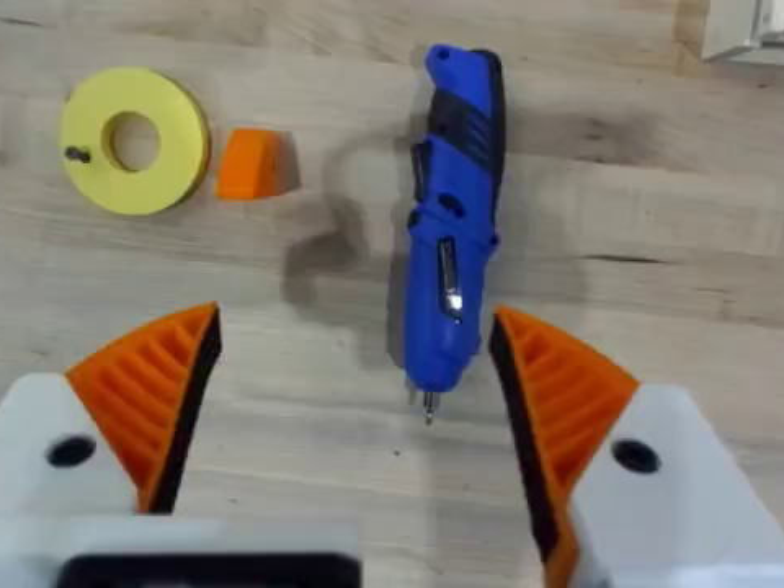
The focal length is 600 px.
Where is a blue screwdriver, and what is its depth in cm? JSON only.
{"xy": [449, 231], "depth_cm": 34.8}
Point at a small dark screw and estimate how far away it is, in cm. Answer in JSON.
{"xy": [74, 155], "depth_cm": 36.2}
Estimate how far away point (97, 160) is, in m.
0.370
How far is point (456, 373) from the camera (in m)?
0.368
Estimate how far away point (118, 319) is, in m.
0.402
